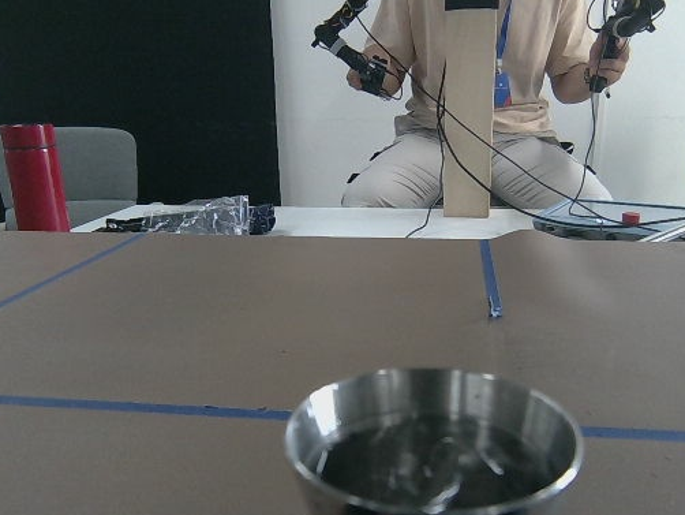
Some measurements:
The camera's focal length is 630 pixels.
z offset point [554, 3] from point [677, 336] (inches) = 45.3
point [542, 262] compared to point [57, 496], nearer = point [57, 496]
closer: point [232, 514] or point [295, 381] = point [232, 514]
